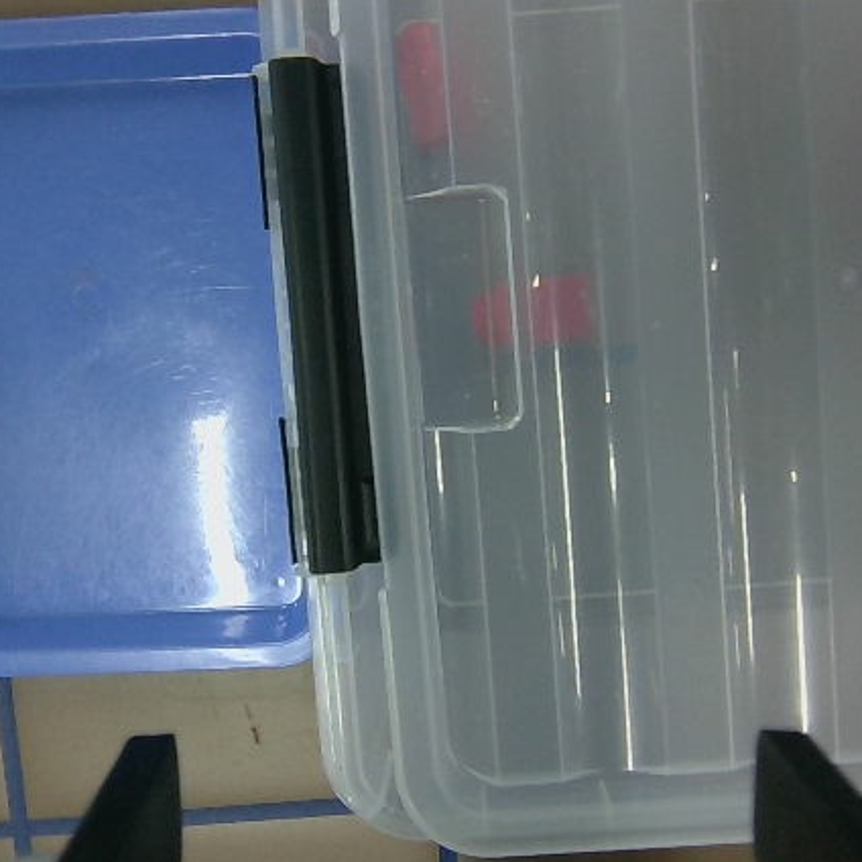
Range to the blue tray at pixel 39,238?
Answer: Around 50.0 cm.
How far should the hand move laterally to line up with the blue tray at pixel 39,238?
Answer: Left: 20.4 cm.
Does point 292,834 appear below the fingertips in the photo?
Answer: Yes.
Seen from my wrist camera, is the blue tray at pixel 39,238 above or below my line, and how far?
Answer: Up: 10.9 cm.
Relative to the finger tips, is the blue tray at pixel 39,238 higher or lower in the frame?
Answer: Higher.
